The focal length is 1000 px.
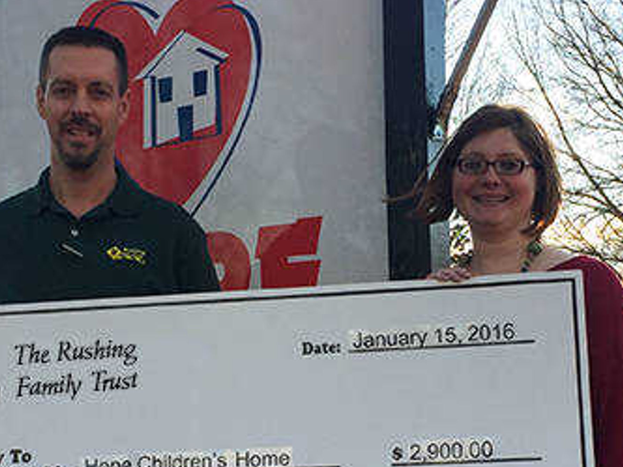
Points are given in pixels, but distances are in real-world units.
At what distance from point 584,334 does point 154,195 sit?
133 cm

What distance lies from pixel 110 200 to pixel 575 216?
52.5 ft

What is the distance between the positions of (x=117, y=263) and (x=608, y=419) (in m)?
1.22

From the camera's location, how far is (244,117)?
321 centimetres

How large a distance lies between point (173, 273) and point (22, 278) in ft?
1.25

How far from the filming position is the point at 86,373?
2.38m

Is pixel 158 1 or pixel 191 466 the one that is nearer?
pixel 191 466

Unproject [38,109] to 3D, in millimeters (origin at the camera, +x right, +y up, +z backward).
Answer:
(-888, 400, -3251)

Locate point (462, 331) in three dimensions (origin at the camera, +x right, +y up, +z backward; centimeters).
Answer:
(35, -23, -230)

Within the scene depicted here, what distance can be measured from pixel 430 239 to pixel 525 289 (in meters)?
0.66

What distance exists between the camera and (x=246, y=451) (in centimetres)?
230

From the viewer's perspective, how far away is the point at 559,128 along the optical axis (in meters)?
18.7

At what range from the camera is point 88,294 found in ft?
8.11

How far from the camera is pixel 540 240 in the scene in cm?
247

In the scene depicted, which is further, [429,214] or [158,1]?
[158,1]

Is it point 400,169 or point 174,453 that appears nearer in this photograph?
point 174,453

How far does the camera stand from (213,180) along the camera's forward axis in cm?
326

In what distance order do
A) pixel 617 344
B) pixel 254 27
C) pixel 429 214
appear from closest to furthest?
pixel 617 344 < pixel 429 214 < pixel 254 27

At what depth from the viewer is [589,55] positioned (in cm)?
1931

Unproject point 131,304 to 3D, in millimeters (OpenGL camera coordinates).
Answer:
(-435, -172, -2397)

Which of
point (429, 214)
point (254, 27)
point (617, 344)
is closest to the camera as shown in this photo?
point (617, 344)

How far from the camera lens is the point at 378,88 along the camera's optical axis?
9.90 ft

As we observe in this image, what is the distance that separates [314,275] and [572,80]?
17.3 m
